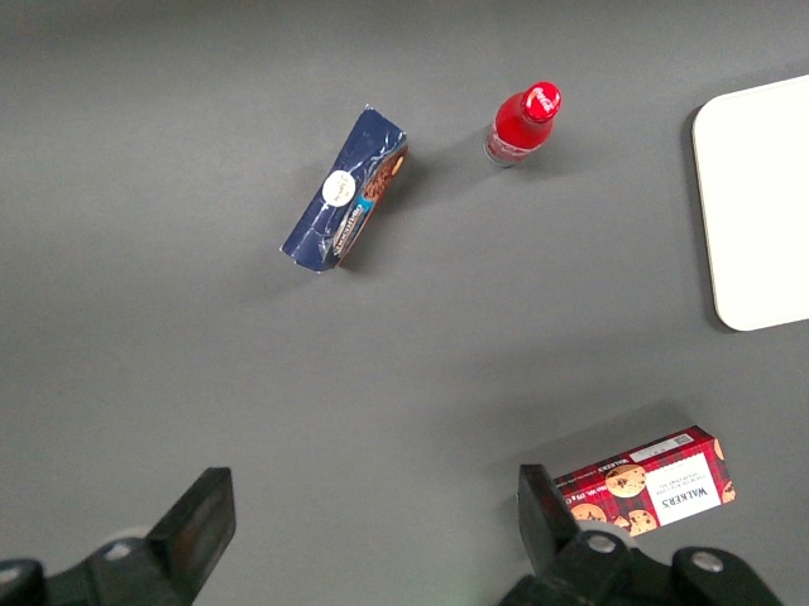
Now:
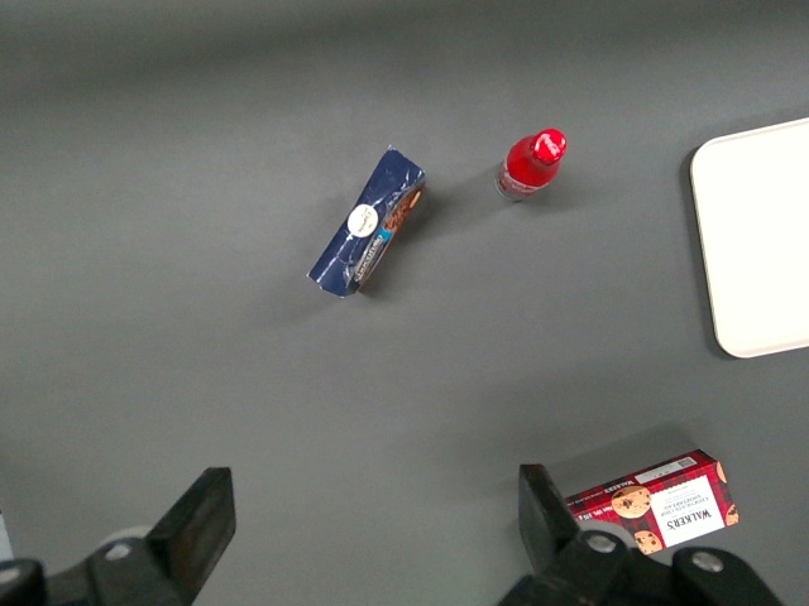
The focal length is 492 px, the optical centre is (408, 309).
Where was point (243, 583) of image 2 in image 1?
hidden
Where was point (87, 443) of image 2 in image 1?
out of view
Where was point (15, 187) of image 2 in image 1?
out of view
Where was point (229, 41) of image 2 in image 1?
out of view
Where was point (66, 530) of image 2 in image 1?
out of view
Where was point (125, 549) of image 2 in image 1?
on the gripper
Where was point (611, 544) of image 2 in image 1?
on the gripper
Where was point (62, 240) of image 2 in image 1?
out of view
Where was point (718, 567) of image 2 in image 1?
on the gripper
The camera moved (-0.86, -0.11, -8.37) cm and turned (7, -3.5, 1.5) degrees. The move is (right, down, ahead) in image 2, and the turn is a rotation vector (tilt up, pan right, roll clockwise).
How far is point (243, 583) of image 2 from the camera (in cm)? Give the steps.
Match in image 1: hidden, so can't triangulate
Estimated depth ≈ 61.0 cm
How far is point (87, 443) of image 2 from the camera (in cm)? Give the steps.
Match in image 1: out of view, so can't triangulate
Estimated depth ≈ 59.1 cm
